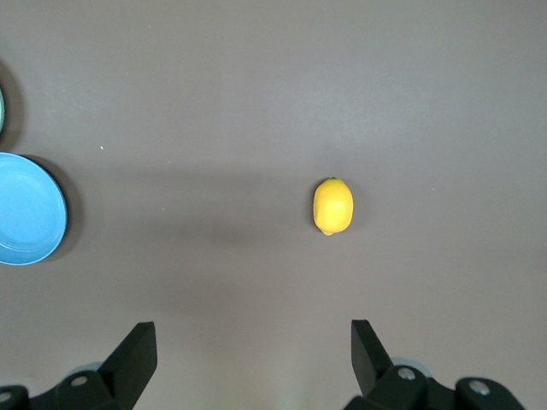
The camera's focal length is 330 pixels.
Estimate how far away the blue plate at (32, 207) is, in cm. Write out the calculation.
Real size ≈ 17.7 cm
Edge pixels: (33, 162), (33, 262)
Size in pixels = 262 − 162 = 100 px
Distance from the camera = focal length × real size ÷ size in pixels = 330 × 17.7 ÷ 100 = 58.4 cm
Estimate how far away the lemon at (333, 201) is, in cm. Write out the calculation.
Real size ≈ 8.6 cm
Edge pixels: (333, 178), (333, 232)
Size in pixels = 232 − 178 = 54 px
Distance from the camera = focal length × real size ÷ size in pixels = 330 × 8.6 ÷ 54 = 52.6 cm
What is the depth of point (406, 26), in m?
0.497
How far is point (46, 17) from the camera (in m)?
0.519
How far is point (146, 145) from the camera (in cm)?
55.3
